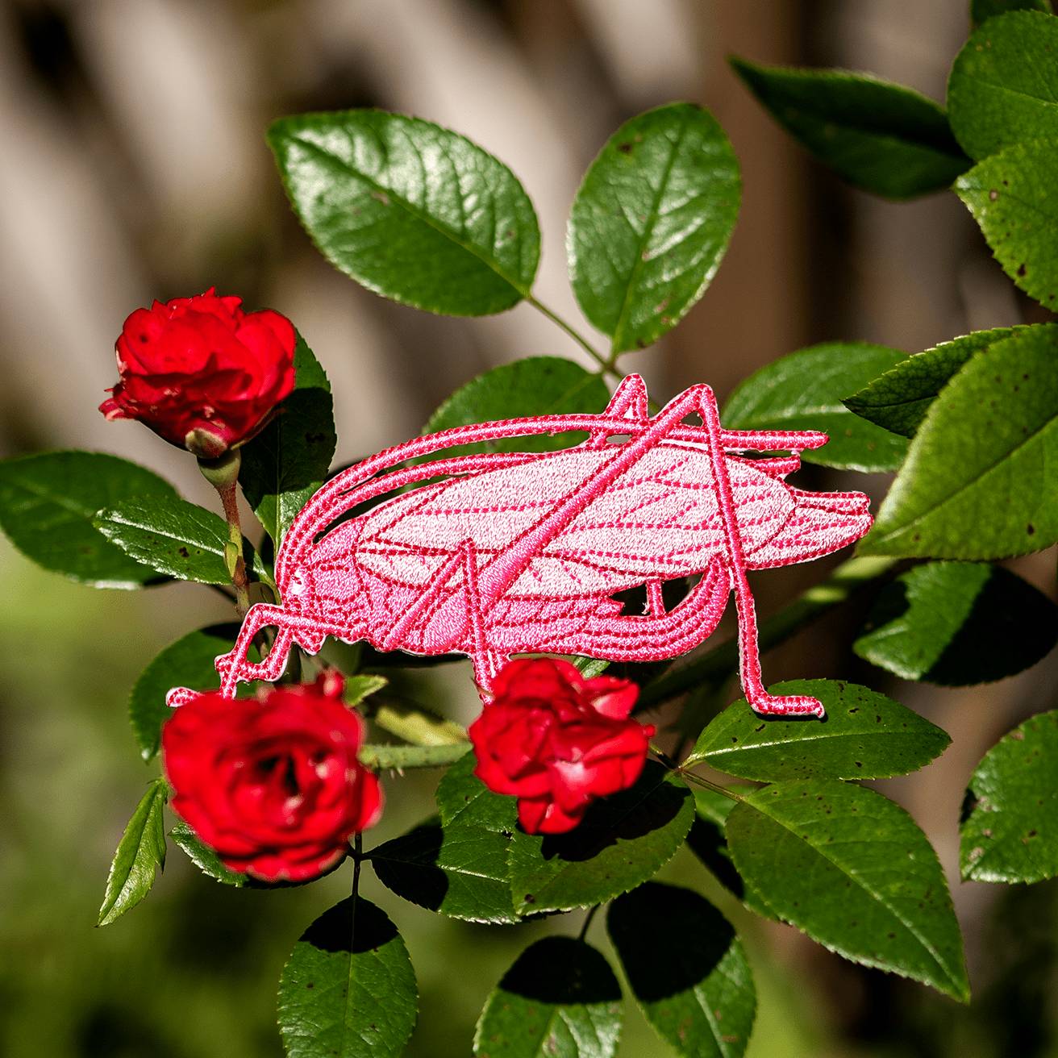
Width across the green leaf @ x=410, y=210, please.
26 millimetres.
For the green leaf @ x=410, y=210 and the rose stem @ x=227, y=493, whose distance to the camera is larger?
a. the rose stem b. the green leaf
b.
